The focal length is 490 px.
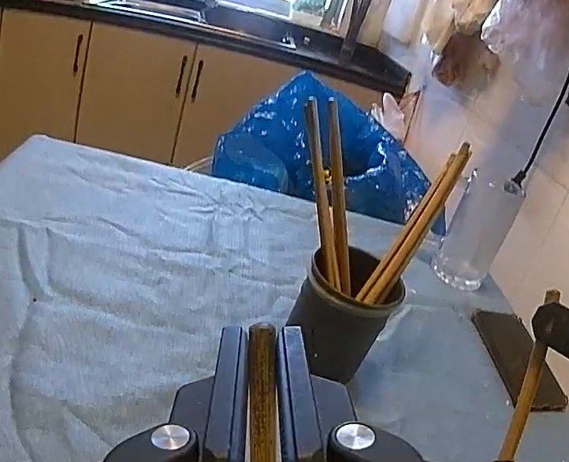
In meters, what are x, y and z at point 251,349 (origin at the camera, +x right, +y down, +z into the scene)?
(-0.008, 0.029, 0.115)

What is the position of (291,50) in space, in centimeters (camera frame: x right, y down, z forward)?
(2.8, -58.2, 149.5)

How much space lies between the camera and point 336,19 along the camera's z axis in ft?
6.43

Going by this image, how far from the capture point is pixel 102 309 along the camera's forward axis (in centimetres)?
39.3

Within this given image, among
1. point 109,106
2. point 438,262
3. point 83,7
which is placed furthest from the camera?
point 109,106

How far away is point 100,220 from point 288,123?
49.9 cm

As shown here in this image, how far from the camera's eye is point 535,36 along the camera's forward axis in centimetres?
73.1

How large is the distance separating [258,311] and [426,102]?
1088mm

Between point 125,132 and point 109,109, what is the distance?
98 millimetres

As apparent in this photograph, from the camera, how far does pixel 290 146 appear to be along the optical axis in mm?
931

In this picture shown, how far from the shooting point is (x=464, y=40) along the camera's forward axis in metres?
1.06

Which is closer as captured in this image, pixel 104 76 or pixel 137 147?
pixel 104 76

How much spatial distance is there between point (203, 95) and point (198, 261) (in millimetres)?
1156

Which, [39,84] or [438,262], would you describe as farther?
[39,84]

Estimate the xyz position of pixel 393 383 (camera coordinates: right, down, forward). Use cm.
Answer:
(10.1, 14.1, 42.6)

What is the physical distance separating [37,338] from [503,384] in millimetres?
457

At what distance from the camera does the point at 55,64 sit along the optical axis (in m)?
1.44

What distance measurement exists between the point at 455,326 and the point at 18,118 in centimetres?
161.1

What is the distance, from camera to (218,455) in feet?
0.26

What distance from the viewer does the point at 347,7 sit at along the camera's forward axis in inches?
74.89

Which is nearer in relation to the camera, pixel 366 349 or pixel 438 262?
pixel 366 349

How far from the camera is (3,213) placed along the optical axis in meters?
0.45

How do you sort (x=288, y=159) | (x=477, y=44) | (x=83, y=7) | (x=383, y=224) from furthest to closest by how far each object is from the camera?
(x=83, y=7), (x=477, y=44), (x=288, y=159), (x=383, y=224)
